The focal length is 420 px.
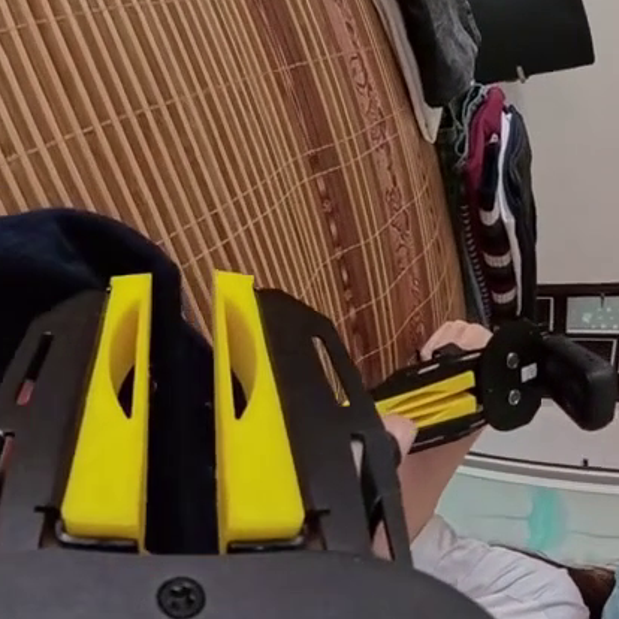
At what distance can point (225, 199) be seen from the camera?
0.34 m

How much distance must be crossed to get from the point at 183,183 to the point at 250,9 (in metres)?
0.21

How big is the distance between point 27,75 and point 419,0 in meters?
0.55

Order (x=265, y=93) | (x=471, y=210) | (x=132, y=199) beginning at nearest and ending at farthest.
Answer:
(x=132, y=199) < (x=265, y=93) < (x=471, y=210)

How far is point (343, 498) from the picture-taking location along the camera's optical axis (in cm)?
7.4

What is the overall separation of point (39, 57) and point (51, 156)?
0.07 metres

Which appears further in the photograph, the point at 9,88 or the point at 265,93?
the point at 265,93

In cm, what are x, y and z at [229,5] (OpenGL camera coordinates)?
(-5.6, 28.3, -32.7)

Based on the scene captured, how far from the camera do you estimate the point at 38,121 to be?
0.20 metres

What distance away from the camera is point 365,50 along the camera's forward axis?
0.48 metres

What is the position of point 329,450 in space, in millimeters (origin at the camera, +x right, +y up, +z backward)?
(5, -27, -82)

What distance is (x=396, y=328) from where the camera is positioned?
0.60m

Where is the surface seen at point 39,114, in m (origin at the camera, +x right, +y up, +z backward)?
(-0.155, 0.119, -0.197)

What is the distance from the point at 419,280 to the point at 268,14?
418mm

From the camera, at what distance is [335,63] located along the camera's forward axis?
0.43 m

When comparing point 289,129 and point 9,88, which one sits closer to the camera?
point 9,88

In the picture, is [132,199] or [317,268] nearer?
[132,199]

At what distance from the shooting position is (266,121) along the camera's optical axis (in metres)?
0.38

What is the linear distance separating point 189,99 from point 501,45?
262.0cm

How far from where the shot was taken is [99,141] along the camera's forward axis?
0.23 m

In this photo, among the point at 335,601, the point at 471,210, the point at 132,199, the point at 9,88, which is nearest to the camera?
the point at 335,601

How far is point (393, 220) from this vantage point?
1.834 feet

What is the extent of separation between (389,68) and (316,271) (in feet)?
1.10
